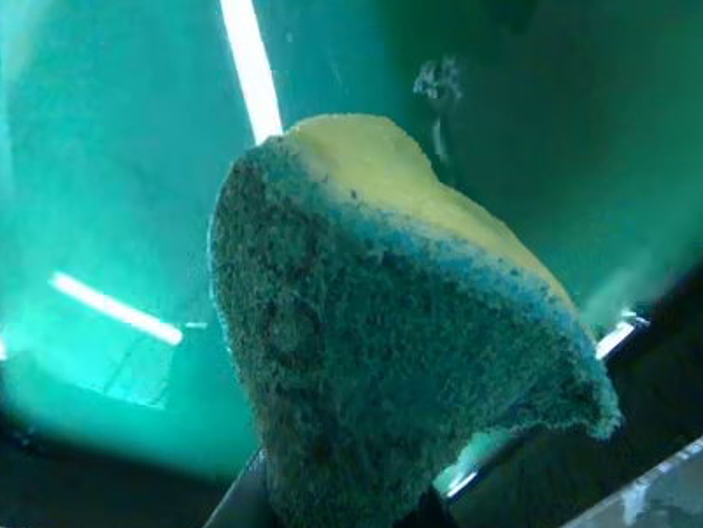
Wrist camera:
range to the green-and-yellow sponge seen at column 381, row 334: 6.7 cm
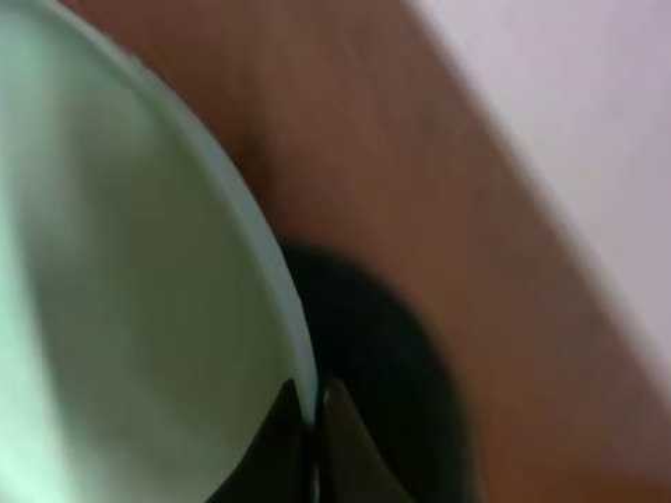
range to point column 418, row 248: 39.8 cm
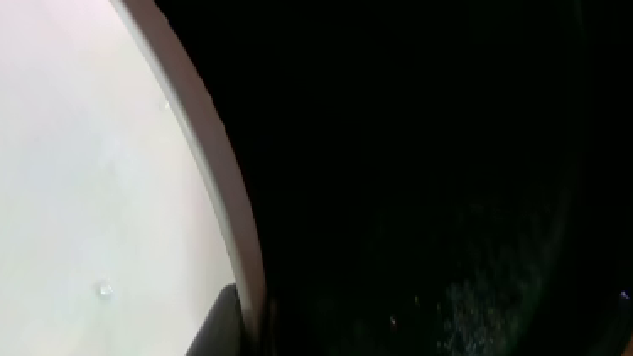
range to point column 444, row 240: 16.2 cm
